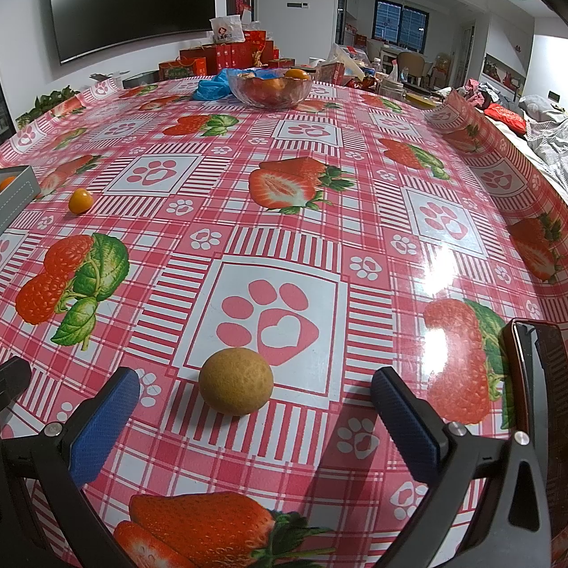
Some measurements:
Q: Give me the width of the brown longan @ <235, 381>, please. Give it in centimeters.
A: 2.7 cm
Q: In this picture, how far from the camera is the brown longan @ <235, 381>, in centimeters?
A: 9.0 cm
